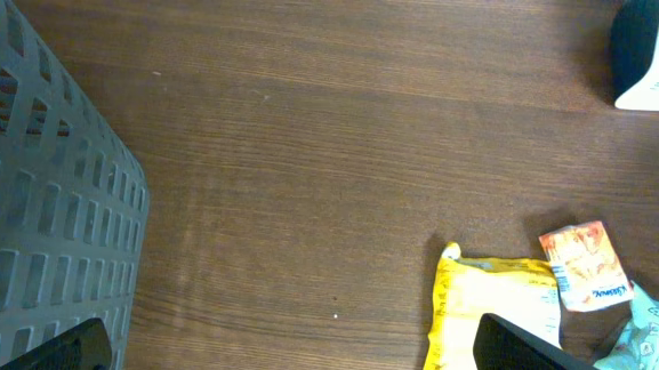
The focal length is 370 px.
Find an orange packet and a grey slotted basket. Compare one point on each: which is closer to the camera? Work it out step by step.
Orange packet: at (594, 284), depth: about 34.0 cm
Grey slotted basket: at (40, 199), depth: about 19.0 cm
Comparison: 19.0 < 34.0
Answer: grey slotted basket
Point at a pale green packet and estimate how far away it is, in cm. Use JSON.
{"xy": [629, 363], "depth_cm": 32.6}
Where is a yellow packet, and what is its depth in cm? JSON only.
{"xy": [505, 287], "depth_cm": 34.4}
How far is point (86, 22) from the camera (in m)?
0.429
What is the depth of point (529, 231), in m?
0.379
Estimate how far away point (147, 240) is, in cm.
37.7
